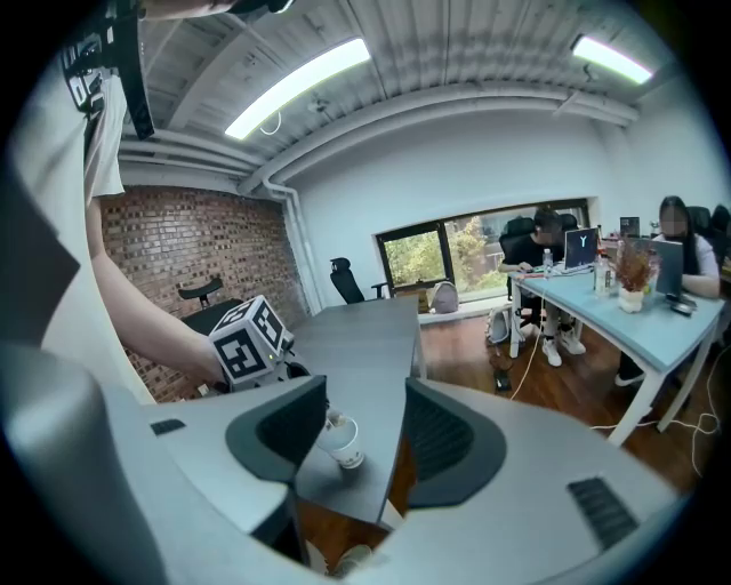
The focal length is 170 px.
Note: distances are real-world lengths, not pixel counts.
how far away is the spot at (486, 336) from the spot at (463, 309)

0.56 m

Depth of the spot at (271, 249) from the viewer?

2.07 m

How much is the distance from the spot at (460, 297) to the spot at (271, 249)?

2.58 m

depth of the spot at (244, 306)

0.19 m

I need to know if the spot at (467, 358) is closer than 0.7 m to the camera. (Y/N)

N

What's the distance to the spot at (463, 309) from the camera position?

2.01 m

